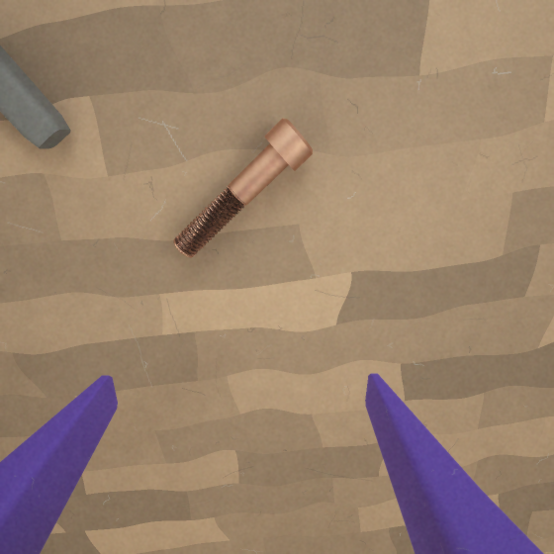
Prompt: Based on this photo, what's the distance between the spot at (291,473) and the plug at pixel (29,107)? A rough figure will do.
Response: around 9 inches

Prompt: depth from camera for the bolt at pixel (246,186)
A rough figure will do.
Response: around 6 inches

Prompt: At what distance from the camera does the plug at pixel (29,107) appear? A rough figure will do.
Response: around 5 inches

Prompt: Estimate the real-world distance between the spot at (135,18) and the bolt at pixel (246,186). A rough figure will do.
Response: around 3 inches

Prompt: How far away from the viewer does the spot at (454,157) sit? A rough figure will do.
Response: around 6 inches

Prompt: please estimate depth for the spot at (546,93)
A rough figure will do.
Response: around 6 inches

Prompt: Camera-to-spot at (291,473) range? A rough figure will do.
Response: around 9 inches

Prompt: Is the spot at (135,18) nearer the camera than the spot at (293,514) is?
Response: yes

